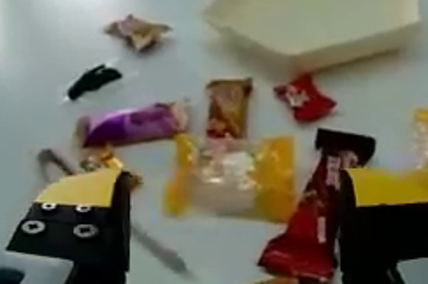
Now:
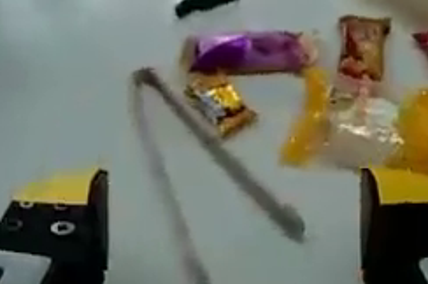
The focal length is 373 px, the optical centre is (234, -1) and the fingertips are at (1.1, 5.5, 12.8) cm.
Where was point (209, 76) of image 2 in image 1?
[100, 149]
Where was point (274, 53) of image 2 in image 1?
[148, 124]
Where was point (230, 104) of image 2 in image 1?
[117, 171]
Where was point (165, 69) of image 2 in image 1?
[63, 147]
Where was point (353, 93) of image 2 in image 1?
[213, 151]
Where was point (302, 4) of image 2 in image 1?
[176, 74]
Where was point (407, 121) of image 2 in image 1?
[263, 169]
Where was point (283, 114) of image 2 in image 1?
[161, 175]
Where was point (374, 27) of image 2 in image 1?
[236, 88]
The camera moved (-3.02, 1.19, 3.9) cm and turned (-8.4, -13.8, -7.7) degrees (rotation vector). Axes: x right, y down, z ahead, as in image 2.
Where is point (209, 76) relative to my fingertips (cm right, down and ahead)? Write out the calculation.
Match in image 1: (100, 149)
Lens distortion: too large to triangulate
Estimated depth ≈ 22.0 cm
Right of the camera = (x - centre x) * depth / focal length = (209 - 234) * 22.0 / 373 = -1.5 cm
Down from the camera = (y - centre y) * depth / focal length = (76 - (-1)) * 22.0 / 373 = 4.5 cm
From the fingertips = (right, down, depth) - fingertips = (-1.5, 4.5, 22.0) - (1.1, 5.5, 12.8) = (-2.6, -1.0, 9.2) cm
Between the fingers? no
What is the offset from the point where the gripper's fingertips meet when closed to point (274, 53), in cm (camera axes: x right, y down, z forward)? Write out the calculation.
Match in image 1: (148, 124)
Lens distortion: too large to triangulate
Estimated depth ≈ 22.1 cm
Right of the camera = (x - centre x) * depth / focal length = (274 - 234) * 22.1 / 373 = 2.4 cm
Down from the camera = (y - centre y) * depth / focal length = (53 - (-1)) * 22.1 / 373 = 3.2 cm
From the fingertips = (right, down, depth) - fingertips = (2.4, 3.2, 22.1) - (1.1, 5.5, 12.8) = (1.3, -2.3, 9.3) cm
Between the fingers? no
